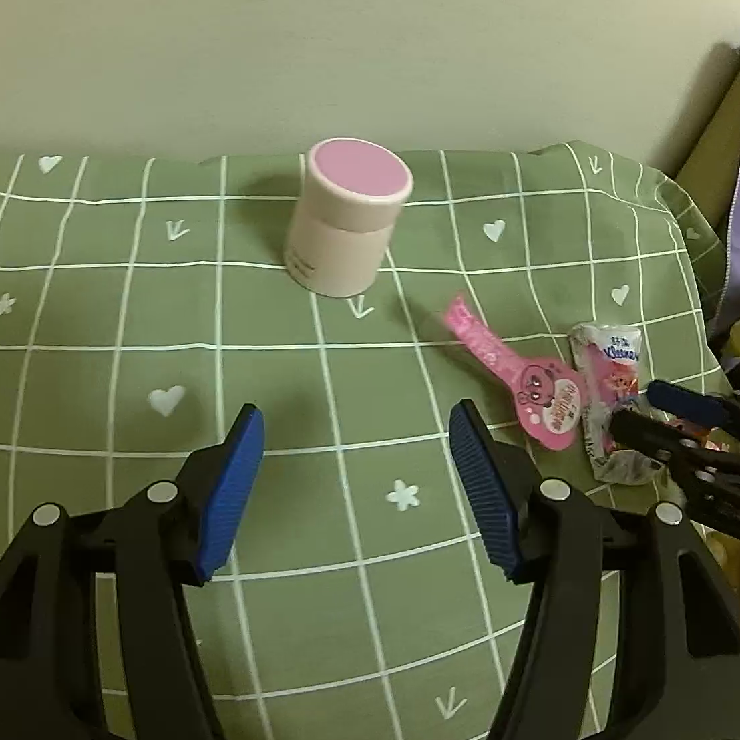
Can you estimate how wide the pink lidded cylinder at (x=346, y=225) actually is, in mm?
46 millimetres

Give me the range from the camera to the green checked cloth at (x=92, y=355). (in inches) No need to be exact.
6 inches

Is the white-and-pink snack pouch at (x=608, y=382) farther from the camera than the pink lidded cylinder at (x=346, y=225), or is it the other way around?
The white-and-pink snack pouch

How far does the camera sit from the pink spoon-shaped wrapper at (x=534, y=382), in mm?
188 millimetres

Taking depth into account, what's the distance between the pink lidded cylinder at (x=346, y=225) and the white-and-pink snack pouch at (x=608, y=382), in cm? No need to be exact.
17 centimetres

